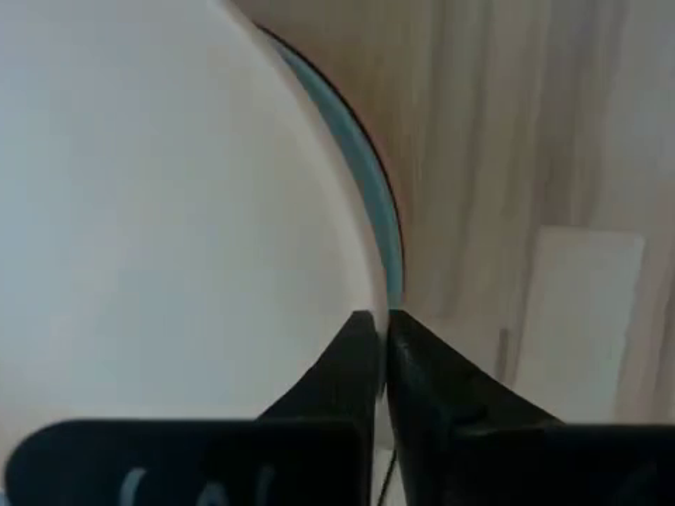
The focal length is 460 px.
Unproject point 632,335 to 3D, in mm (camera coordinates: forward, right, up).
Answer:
(189, 125, -35)

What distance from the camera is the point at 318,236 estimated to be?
12.9 cm

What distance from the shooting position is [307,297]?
13.5 cm

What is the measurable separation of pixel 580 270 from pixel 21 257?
0.219m

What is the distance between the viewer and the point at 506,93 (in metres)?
0.180

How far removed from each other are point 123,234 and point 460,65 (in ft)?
0.469

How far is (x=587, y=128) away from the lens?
17.4cm

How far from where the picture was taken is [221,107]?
4.94 inches

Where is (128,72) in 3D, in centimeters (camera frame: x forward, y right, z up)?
(13.0, -5.9, 5.1)

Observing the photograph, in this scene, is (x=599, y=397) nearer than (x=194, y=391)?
No

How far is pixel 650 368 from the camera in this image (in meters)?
0.190

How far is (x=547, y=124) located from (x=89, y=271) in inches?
7.16

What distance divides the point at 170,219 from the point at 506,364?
0.160 m

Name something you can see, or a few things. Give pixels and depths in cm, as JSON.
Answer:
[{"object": "peach plate", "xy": [103, 211], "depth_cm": 15.4}]

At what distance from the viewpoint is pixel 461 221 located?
0.200 metres

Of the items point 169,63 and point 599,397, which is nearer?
point 169,63

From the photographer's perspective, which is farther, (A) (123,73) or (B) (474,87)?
(B) (474,87)

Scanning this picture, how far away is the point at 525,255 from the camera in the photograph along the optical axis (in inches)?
7.66
